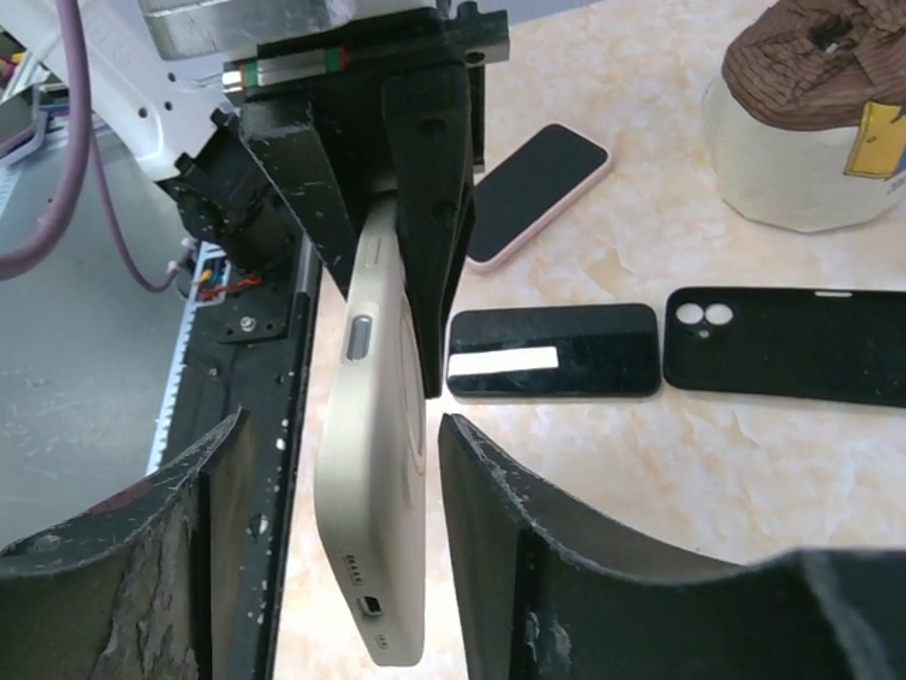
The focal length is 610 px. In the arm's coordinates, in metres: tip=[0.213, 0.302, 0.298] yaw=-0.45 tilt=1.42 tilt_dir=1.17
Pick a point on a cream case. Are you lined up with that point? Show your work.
Cream case: at (373, 468)
Where the gripper would land, going straight down: (347, 428)
Offset right in the image ≈ 0.011 m
Offset up in the image ≈ -0.016 m
Image right, in the arm's axes = (cos(yaw), sin(yaw)) = (cos(-0.45), sin(-0.45)) = (0.900, -0.435)
Image up, in the arm's axes = (-sin(yaw), cos(yaw)) = (0.435, 0.900)
Move = offset right × image right + offset up × image up = 0.011 × (0.900, -0.435) + (-0.016) × (0.435, 0.900) = (0.003, -0.019) m
Goal = tip + move = (0.213, 0.302) + (0.003, -0.019) = (0.216, 0.283) m
Distance to move = √(0.003² + (-0.019)²) = 0.019 m
Lined up (within 0.02 m)? 0.019 < 0.02, so yes
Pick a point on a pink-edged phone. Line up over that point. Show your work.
Pink-edged phone: at (540, 173)
Where the gripper would land, going straight down: (347, 428)
Offset right in the image ≈ 0.074 m
Offset up in the image ≈ 0.334 m
Image right, in the arm's axes = (cos(yaw), sin(yaw)) = (cos(-0.45), sin(-0.45)) = (0.900, -0.435)
Image up, in the arm's axes = (-sin(yaw), cos(yaw)) = (0.435, 0.900)
Move = offset right × image right + offset up × image up = 0.074 × (0.900, -0.435) + 0.334 × (0.435, 0.900) = (0.212, 0.268) m
Goal = tip + move = (0.213, 0.302) + (0.212, 0.268) = (0.425, 0.570) m
Distance to move = √(0.212² + 0.268²) = 0.342 m
Lined up before moving (within 0.02 m)? 0.342 ≥ 0.02, so no
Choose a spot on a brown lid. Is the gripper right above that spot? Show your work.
Brown lid: at (833, 114)
Where the gripper would land, going straight down: (347, 428)
Offset right in the image ≈ 0.230 m
Offset up in the image ≈ 0.230 m
Image right, in the arm's axes = (cos(yaw), sin(yaw)) = (cos(-0.45), sin(-0.45)) = (0.900, -0.435)
Image up, in the arm's axes = (-sin(yaw), cos(yaw)) = (0.435, 0.900)
Move = offset right × image right + offset up × image up = 0.230 × (0.900, -0.435) + 0.230 × (0.435, 0.900) = (0.307, 0.107) m
Goal = tip + move = (0.213, 0.302) + (0.307, 0.107) = (0.520, 0.409) m
Distance to move = √(0.307² + 0.107²) = 0.325 m
Lined up (within 0.02 m)? 0.325 ≥ 0.02, so no
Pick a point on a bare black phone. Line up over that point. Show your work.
Bare black phone: at (552, 350)
Where the gripper would land, going straight down: (347, 428)
Offset right in the image ≈ 0.058 m
Offset up in the image ≈ 0.167 m
Image right, in the arm's axes = (cos(yaw), sin(yaw)) = (cos(-0.45), sin(-0.45)) = (0.900, -0.435)
Image up, in the arm's axes = (-sin(yaw), cos(yaw)) = (0.435, 0.900)
Move = offset right × image right + offset up × image up = 0.058 × (0.900, -0.435) + 0.167 × (0.435, 0.900) = (0.125, 0.125) m
Goal = tip + move = (0.213, 0.302) + (0.125, 0.125) = (0.338, 0.427) m
Distance to move = √(0.125² + 0.125²) = 0.177 m
Lined up before moving (within 0.02 m)? 0.177 ≥ 0.02, so no
